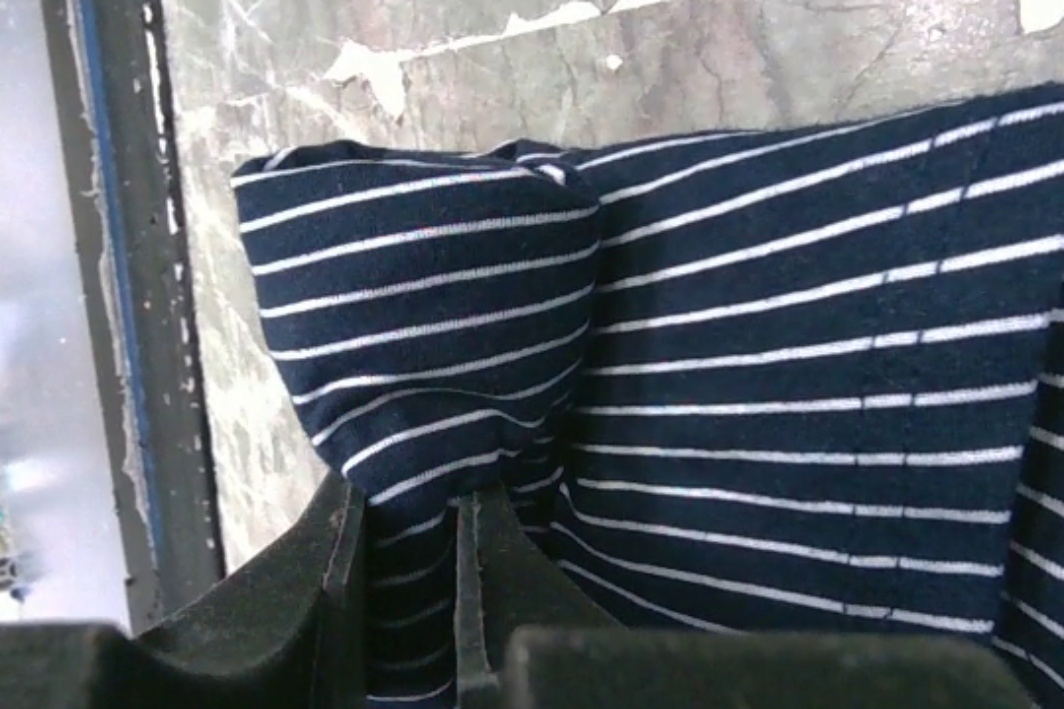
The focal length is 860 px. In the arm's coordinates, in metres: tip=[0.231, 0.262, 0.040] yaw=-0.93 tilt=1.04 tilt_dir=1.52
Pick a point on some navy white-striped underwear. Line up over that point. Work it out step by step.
Navy white-striped underwear: at (848, 369)
Going straight down, the gripper lands at: (549, 445)
Error right in the picture ~ 0.066 m
Error up in the picture ~ 0.033 m
Picture right, in the arm's axes = (cos(yaw), sin(yaw)) = (cos(-0.93), sin(-0.93)) = (0.598, -0.802)
Picture up, in the arm's axes = (-sin(yaw), cos(yaw)) = (0.802, 0.598)
Move = error right * picture right + error up * picture up = 0.066 * (0.598, -0.802) + 0.033 * (0.802, 0.598) = (0.066, -0.033) m
Goal = tip + move = (0.231, 0.262) + (0.066, -0.033) = (0.297, 0.229) m
Length of the move = sqrt(0.066**2 + (-0.033)**2) = 0.074 m
Lined up before the move (within 0.02 m)? 0.074 >= 0.02, so no
